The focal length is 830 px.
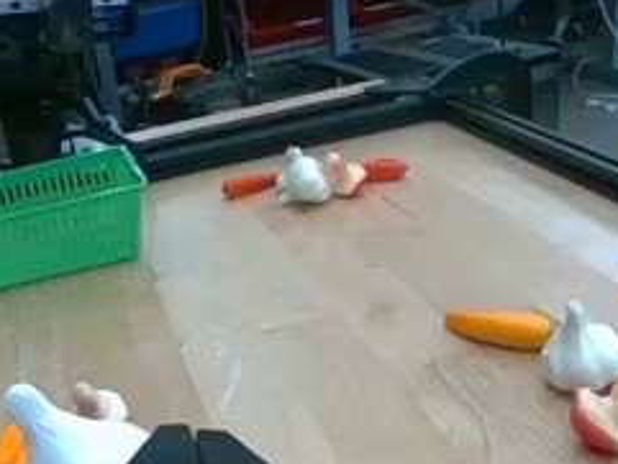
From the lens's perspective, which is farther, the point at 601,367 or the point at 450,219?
the point at 450,219

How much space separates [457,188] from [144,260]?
23.3 cm

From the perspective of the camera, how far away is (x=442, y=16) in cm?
381.3

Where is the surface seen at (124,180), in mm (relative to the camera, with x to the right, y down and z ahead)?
(-140, -40, 626)

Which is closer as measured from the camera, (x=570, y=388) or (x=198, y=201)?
(x=570, y=388)

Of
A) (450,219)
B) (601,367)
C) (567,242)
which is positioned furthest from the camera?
(450,219)

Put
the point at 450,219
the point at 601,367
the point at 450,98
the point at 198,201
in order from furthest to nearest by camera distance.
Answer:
the point at 450,98 → the point at 198,201 → the point at 450,219 → the point at 601,367

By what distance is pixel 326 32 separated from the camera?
3.823 m

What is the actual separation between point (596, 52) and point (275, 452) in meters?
3.946

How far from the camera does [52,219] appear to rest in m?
0.547

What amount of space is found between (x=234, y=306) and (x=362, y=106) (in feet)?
1.196

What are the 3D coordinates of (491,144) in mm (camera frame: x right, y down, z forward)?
(141, -68, 731)

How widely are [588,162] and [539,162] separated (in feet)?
0.168

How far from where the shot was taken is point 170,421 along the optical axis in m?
0.399

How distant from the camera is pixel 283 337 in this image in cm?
46.7

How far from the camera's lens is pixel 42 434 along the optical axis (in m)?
0.299

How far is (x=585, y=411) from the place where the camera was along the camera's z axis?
35.7 cm

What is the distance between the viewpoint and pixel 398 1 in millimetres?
3760

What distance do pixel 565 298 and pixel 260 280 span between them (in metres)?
0.174

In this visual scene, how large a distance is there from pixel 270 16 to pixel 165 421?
3.608 m

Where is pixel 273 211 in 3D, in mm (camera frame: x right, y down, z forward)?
(-30, -15, 649)

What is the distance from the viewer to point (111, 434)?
0.317 metres
